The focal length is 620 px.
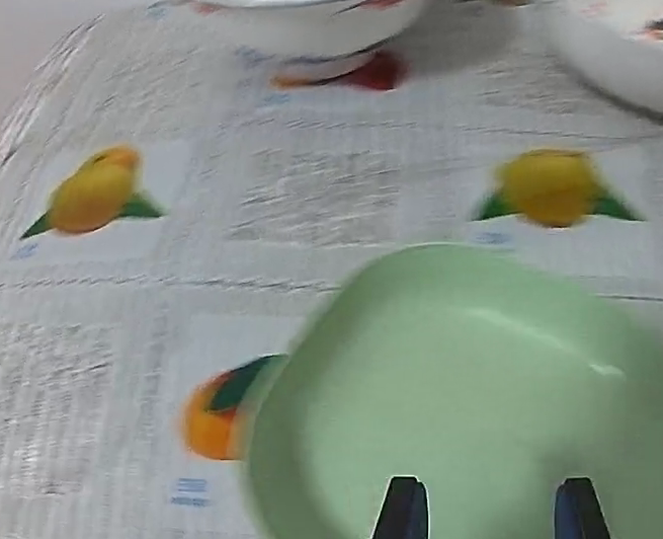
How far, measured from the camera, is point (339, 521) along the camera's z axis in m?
0.20

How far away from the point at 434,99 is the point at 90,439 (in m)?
0.26

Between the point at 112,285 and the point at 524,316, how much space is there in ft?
0.63

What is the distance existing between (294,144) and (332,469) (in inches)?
7.56

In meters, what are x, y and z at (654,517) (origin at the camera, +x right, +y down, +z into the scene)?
(0.103, 0.081, 0.171)

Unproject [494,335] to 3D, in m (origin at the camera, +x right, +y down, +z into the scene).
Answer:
(0.063, 0.026, 0.236)

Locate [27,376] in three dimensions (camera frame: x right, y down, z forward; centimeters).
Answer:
(-14.5, 4.4, 26.6)

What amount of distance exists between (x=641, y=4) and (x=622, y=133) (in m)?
0.15

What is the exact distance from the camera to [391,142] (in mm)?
337

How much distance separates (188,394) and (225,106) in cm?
18.9

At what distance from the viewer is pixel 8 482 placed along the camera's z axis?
235mm

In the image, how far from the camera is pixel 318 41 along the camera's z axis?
12.82 inches

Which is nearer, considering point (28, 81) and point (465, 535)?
point (465, 535)

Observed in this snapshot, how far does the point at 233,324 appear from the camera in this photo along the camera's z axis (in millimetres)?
271

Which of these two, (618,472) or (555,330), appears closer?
(618,472)

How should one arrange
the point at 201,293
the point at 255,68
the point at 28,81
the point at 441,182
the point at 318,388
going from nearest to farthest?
the point at 318,388, the point at 201,293, the point at 441,182, the point at 255,68, the point at 28,81

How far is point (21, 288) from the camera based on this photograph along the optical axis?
11.74 inches

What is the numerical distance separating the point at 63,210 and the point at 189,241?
89 mm

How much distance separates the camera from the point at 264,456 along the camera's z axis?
0.20 metres

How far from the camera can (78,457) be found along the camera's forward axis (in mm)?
239

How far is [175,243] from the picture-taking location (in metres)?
0.30

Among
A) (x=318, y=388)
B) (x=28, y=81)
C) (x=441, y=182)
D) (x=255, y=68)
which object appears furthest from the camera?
(x=28, y=81)

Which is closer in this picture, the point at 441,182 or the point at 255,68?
the point at 441,182
